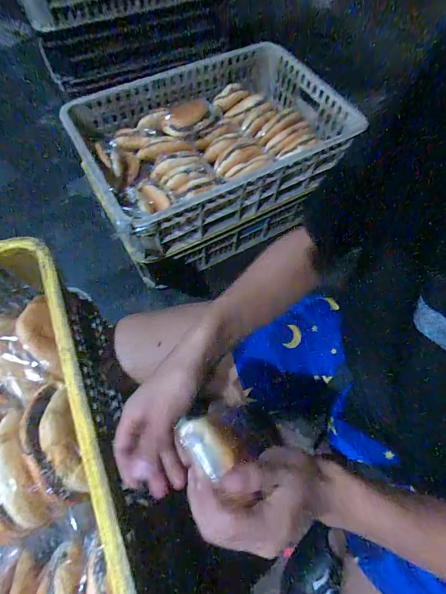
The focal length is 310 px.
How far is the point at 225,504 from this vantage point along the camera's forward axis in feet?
0.681

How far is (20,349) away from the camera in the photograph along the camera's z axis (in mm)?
408

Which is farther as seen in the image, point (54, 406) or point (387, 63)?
point (387, 63)

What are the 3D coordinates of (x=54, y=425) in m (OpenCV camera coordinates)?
(-0.192, 0.146, 0.355)

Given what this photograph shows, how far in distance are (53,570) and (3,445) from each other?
13.5 centimetres

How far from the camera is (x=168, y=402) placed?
9.98 inches

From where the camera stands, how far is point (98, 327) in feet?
1.612

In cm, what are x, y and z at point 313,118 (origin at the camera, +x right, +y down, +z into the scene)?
(23.5, -46.4, 81.1)

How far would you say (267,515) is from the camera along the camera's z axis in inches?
8.26

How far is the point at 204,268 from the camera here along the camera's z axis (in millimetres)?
853

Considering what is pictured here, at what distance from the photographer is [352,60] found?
0.777 m

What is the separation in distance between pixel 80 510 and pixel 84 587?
0.217 ft

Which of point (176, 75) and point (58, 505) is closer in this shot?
point (58, 505)

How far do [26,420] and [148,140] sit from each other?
0.676 meters

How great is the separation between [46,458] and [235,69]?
991 mm

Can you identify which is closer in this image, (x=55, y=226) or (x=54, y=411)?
(x=54, y=411)

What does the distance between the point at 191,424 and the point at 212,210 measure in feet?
1.681

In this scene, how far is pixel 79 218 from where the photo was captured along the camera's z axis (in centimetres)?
69.1

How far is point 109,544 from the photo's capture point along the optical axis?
259 mm

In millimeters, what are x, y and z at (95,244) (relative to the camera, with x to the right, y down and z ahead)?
(-299, -123, 734)

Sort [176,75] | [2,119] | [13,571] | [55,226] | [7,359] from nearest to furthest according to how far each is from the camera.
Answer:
[13,571]
[7,359]
[2,119]
[55,226]
[176,75]

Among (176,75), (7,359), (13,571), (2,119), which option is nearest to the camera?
(13,571)

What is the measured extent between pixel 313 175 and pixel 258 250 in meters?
0.247
